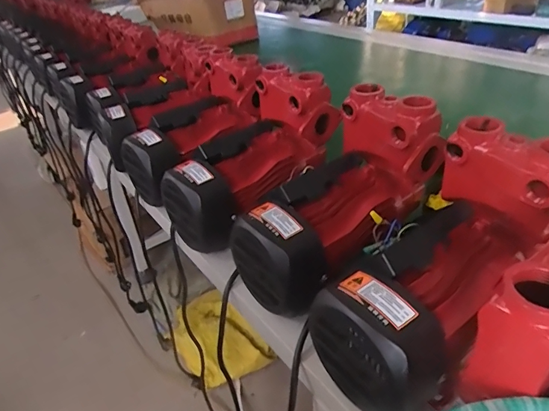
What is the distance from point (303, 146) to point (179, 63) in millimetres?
387

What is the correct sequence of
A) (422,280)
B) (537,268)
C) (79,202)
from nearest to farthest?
1. (537,268)
2. (422,280)
3. (79,202)

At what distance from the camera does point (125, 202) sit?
50.79 inches

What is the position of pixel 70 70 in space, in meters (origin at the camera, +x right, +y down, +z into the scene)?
(-0.503, -0.334, 1.041)

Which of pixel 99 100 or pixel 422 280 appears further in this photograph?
pixel 99 100

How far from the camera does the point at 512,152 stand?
0.384m

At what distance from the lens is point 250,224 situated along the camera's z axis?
0.462 m

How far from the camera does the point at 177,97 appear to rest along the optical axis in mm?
780

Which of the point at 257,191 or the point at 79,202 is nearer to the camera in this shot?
the point at 257,191

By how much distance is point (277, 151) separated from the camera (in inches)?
23.74

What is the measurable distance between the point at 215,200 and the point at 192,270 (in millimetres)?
959

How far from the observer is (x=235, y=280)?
544 mm

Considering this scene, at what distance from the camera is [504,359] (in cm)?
25.5

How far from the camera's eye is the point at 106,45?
1214 mm

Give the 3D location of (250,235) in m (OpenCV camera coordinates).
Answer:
(-0.027, 0.033, 0.465)

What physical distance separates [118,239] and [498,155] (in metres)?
1.467

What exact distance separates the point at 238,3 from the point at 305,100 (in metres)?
1.008

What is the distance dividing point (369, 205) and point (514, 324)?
0.834ft

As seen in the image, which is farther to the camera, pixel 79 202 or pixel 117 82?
pixel 79 202

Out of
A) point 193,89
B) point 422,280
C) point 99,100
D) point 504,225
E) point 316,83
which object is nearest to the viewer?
point 422,280

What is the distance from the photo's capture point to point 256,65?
64.9cm

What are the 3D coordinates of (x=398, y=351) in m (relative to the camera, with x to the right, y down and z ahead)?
(0.095, 0.112, 0.324)

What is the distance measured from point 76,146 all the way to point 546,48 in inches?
101.32
